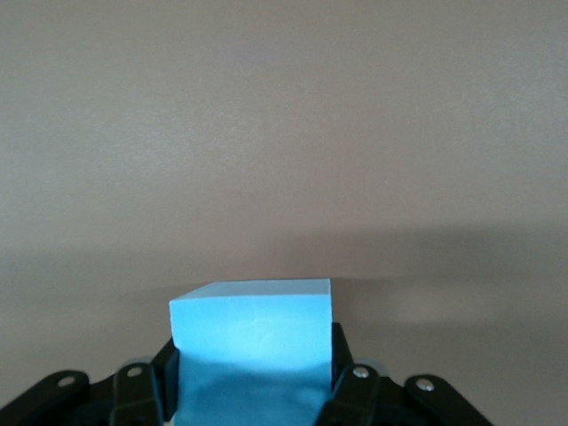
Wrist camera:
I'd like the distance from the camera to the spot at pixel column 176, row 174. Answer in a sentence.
That's 0.187 metres.
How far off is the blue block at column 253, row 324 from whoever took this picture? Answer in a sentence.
That's 0.125 metres.
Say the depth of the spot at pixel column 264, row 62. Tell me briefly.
About 0.178 metres.
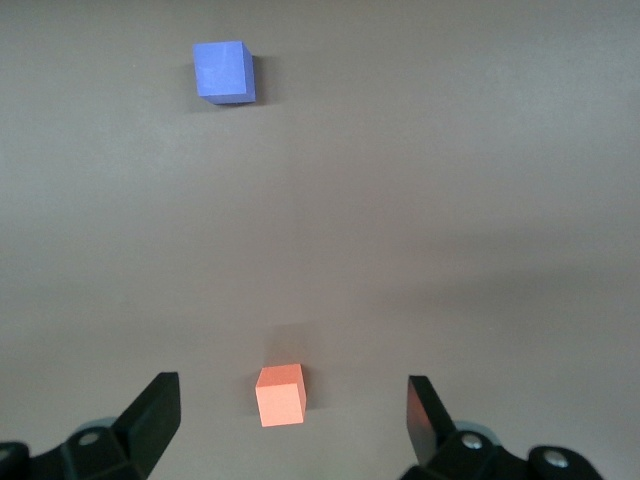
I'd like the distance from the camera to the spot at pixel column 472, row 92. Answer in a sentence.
That's 0.518 metres.
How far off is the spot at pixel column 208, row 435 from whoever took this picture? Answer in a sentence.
That's 0.626 metres.
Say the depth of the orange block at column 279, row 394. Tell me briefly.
About 0.545 metres.
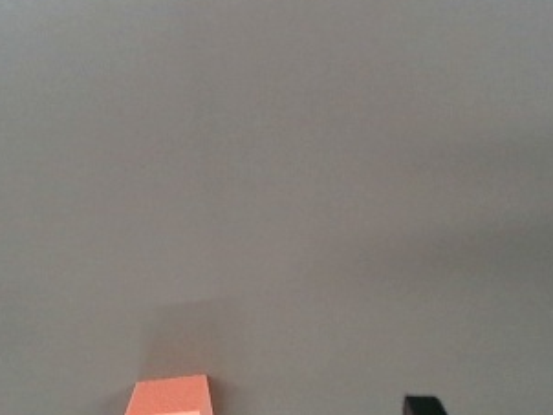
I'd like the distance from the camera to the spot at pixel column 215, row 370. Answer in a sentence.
That's 0.609 metres.
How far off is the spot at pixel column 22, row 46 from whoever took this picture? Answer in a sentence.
That's 0.530 metres.
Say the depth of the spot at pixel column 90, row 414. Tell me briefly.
About 0.617 metres.
